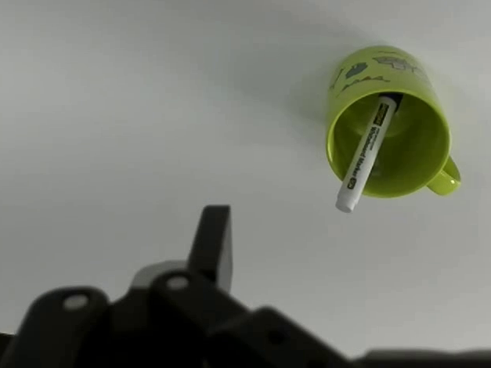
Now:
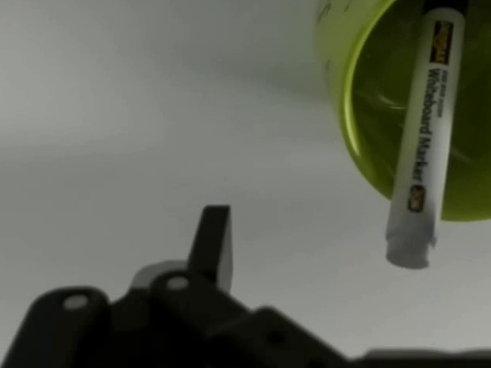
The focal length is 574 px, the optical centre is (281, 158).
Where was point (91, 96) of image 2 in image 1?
[207, 105]
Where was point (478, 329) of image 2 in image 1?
[402, 266]
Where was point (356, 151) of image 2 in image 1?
[331, 158]
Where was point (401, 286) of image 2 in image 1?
[359, 234]
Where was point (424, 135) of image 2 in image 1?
[361, 157]
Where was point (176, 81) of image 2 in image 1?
[252, 104]
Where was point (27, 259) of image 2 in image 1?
[155, 185]
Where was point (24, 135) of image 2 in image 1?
[168, 120]
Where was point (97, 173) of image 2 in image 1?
[202, 145]
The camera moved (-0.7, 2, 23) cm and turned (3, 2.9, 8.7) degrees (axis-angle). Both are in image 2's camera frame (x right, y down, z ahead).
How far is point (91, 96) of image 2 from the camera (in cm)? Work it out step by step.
In image 1: (207, 105)
Lens distortion: small
Corrected for the turn = (207, 105) rotated by (-3, -2.9, -8.7) degrees = (173, 149)
Shift in x = 173 − 91 = 82 px
Pixels from centre = 173 − 281 = -108 px
Depth = (focal length × move right − pixels from centre × move ahead) / shift = (574 × (-0.7) − (-108) × 23) / 82 = (-401.8 − (-2484)) / 82 = 2082.2 / 82 = 25.4 cm
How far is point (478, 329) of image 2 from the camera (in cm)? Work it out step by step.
In image 1: (402, 266)
Lens distortion: small
Corrected for the turn = (402, 266) rotated by (-3, -2.9, -8.7) degrees = (390, 279)
Shift in x = 390 − 478 = -88 px
Pixels from centre = 390 − 281 = 109 px
Depth = (focal length × move right − pixels from centre × move ahead) / shift = (574 × (-0.7) − 109 × 23) / (-88) = (-401.8 − 2507) / (-88) = -2908.8 / (-88) = 33.1 cm
